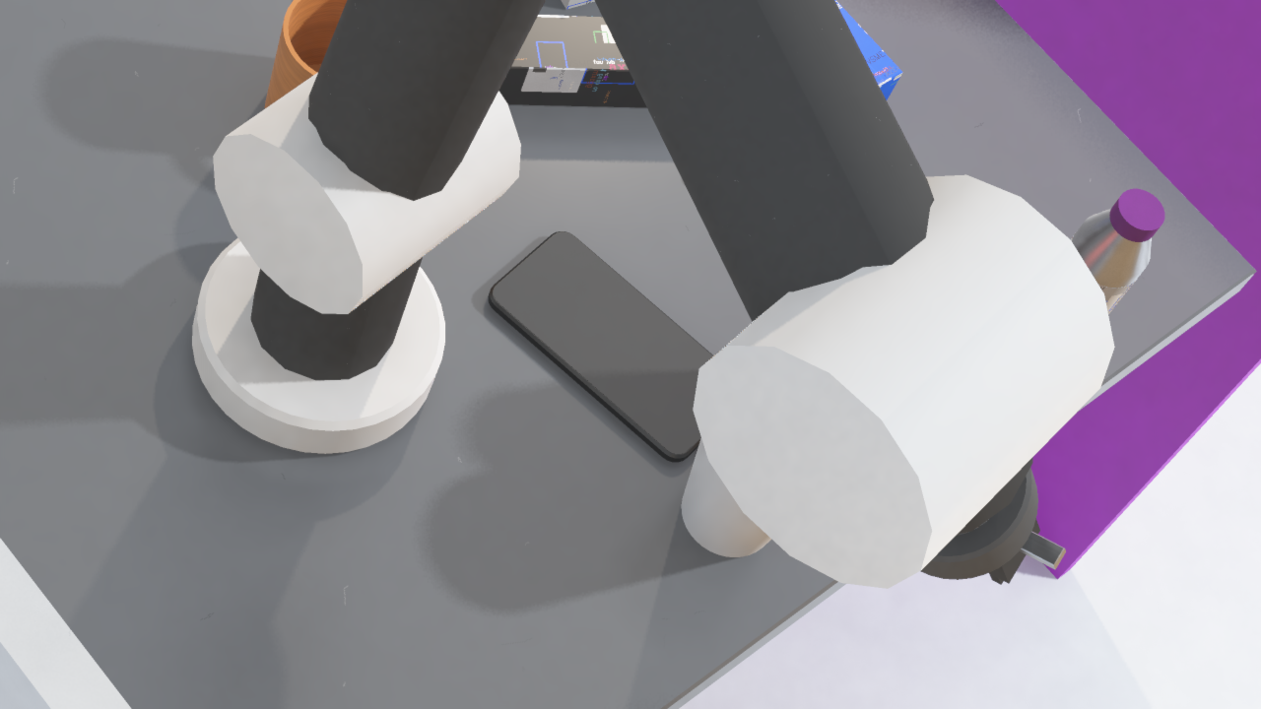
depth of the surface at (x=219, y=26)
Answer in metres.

1.56

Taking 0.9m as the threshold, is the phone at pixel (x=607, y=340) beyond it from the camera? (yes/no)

yes

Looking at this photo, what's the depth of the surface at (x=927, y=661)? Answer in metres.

2.35

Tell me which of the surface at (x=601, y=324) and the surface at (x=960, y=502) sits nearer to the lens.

surface at (x=960, y=502)

